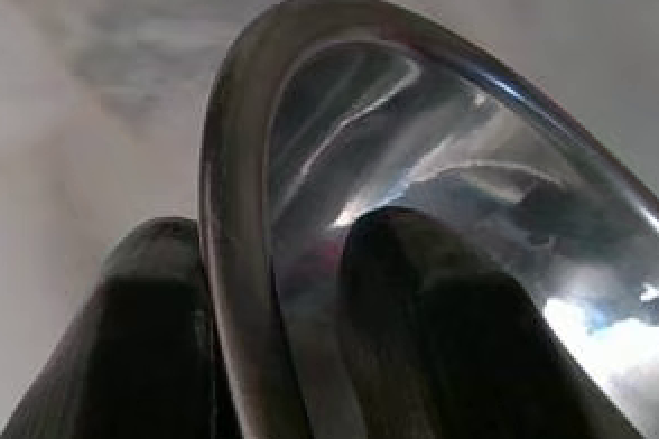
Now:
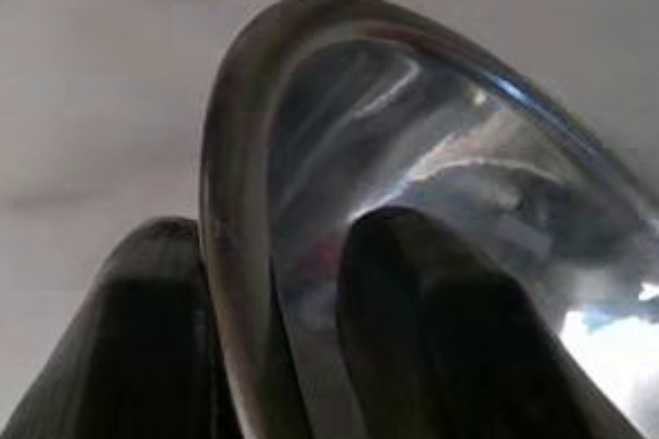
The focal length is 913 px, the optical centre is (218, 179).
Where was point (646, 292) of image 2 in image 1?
moved
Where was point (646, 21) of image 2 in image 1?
out of view
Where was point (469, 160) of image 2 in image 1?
moved
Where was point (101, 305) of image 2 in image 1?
on the gripper
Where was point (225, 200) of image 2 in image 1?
on the gripper
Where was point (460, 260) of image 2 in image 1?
on the gripper
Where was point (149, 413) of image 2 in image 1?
on the gripper
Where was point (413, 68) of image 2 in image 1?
on the gripper
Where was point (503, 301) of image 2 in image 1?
on the gripper
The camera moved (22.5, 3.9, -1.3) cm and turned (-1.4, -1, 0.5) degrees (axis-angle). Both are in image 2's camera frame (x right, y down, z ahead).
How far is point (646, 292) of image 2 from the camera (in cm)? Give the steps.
Match in image 1: it moved, so can't triangulate
Estimated depth ≈ 20.6 cm
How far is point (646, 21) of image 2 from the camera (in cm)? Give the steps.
Match in image 1: out of view, so can't triangulate
Estimated depth ≈ 81.6 cm
